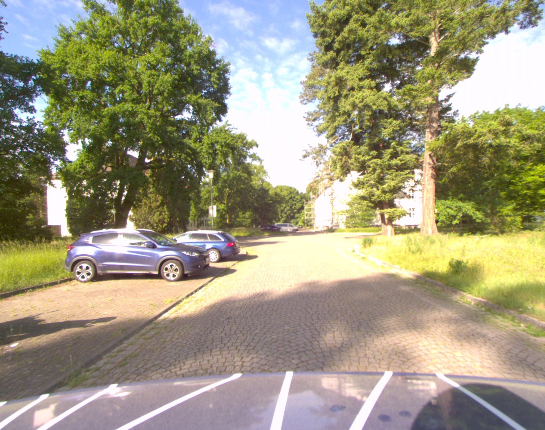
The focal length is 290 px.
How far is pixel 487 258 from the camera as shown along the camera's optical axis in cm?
850

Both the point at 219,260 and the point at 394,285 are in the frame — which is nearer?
the point at 394,285

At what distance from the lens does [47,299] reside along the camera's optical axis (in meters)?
7.74

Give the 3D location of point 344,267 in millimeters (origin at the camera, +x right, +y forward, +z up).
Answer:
(2845, 11066, -2022)

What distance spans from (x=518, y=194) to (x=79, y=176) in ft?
143

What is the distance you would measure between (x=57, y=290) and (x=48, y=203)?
61.8 metres

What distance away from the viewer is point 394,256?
11.8 m

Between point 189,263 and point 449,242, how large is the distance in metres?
11.5

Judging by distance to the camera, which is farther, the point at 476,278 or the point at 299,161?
the point at 299,161

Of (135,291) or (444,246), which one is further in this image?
(444,246)

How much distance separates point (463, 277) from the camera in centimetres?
675

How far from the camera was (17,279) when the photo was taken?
872cm

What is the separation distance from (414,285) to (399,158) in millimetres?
15016

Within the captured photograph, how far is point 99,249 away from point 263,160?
58904 millimetres

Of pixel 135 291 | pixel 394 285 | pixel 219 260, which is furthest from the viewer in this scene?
pixel 219 260

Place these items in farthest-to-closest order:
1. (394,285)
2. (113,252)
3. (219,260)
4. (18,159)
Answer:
1. (18,159)
2. (219,260)
3. (113,252)
4. (394,285)

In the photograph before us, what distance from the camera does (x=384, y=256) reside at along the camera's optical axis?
1256 centimetres

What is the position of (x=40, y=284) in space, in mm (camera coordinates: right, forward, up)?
(-6628, 8821, -2004)

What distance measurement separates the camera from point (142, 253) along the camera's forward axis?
352 inches

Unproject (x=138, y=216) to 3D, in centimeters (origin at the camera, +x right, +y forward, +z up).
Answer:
(-2107, 4840, -36)

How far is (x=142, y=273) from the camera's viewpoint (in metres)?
8.84

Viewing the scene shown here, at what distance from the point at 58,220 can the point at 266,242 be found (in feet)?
166

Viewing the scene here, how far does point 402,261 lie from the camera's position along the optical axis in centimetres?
1061
